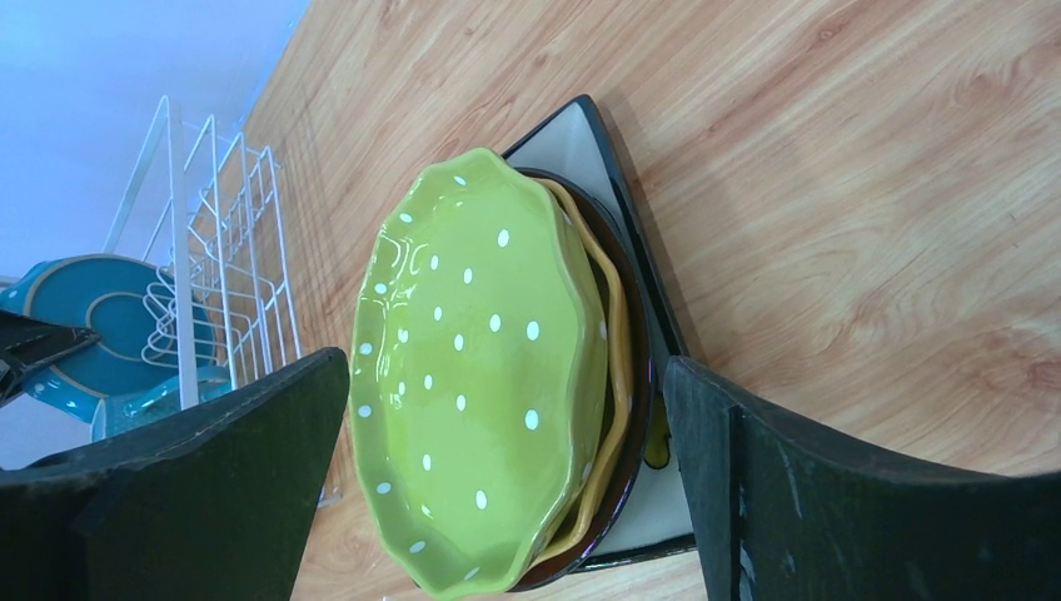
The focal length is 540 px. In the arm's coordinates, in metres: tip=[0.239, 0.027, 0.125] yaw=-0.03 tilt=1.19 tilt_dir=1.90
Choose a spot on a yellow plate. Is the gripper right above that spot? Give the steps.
Yellow plate: at (617, 326)
Where the gripper would land: (586, 366)
Gap right in the picture ≈ -0.001 m
Gap up in the picture ≈ 0.015 m
Picture right, in the arm's axes = (cos(yaw), sin(yaw)) = (cos(-0.03), sin(-0.03)) = (1.000, -0.030)
Picture up, in the arm's axes = (-sin(yaw), cos(yaw)) = (0.030, 1.000)
Move = gap right × picture right + gap up × picture up = -0.001 × (1.000, -0.030) + 0.015 × (0.030, 1.000) = (-0.001, 0.015) m
New position = tip + move = (0.239, 0.027) + (-0.001, 0.015) = (0.238, 0.042) m
Distance to move = √((-0.001)² + 0.015²) = 0.015 m
Lined up (within 0.02 m)? 0.015 < 0.02, so yes
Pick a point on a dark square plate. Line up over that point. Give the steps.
Dark square plate: at (588, 143)
Where the gripper would land: (586, 366)
Gap right in the picture ≈ -0.034 m
Gap up in the picture ≈ 0.109 m
Picture right, in the arm's axes = (cos(yaw), sin(yaw)) = (cos(-0.03), sin(-0.03)) = (1.000, -0.030)
Picture up, in the arm's axes = (-sin(yaw), cos(yaw)) = (0.030, 1.000)
Move = gap right × picture right + gap up × picture up = -0.034 × (1.000, -0.030) + 0.109 × (0.030, 1.000) = (-0.031, 0.110) m
New position = tip + move = (0.239, 0.027) + (-0.031, 0.110) = (0.208, 0.137) m
Distance to move = √((-0.031)² + 0.110²) = 0.114 m
Lined up before the move (within 0.02 m)? 0.114 ≥ 0.02, so no
